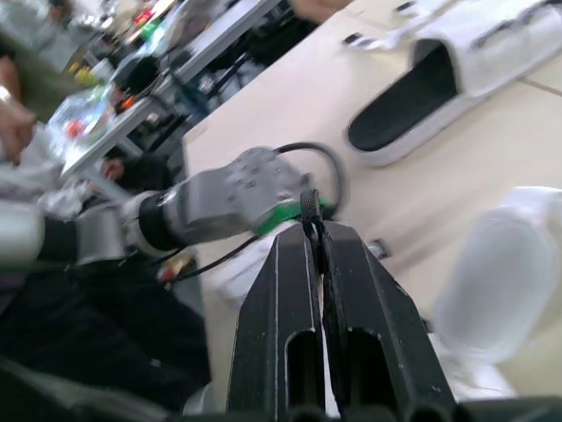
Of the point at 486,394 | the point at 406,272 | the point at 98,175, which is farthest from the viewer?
the point at 98,175

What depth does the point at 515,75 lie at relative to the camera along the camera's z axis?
327 mm

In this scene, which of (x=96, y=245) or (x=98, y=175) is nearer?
(x=96, y=245)

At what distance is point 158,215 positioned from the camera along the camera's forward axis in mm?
326

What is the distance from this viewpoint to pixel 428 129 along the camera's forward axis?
1.140 feet

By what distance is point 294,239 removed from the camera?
0.087 m

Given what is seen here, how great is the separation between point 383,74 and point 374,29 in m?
0.129

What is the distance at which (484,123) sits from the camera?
1.087ft

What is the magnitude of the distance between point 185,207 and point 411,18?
0.411 m

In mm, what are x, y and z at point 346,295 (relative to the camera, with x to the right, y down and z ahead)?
(12, 16, 68)

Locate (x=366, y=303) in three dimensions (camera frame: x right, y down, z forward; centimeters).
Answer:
(1.5, 1.7, 6.7)

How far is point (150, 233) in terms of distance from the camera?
332 millimetres

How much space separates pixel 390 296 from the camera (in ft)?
0.226

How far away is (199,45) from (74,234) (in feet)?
3.570

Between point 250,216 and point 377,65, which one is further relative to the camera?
point 377,65

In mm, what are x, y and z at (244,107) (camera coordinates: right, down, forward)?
(-65, -187, 671)

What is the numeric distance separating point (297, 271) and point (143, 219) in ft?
0.939

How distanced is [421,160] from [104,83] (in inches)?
57.26

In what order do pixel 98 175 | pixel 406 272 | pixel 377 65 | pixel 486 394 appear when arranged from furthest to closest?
pixel 98 175, pixel 377 65, pixel 406 272, pixel 486 394

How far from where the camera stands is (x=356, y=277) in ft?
0.237

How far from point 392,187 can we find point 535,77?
161mm

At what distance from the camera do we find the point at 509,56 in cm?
31.4

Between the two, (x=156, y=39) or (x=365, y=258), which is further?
(x=156, y=39)
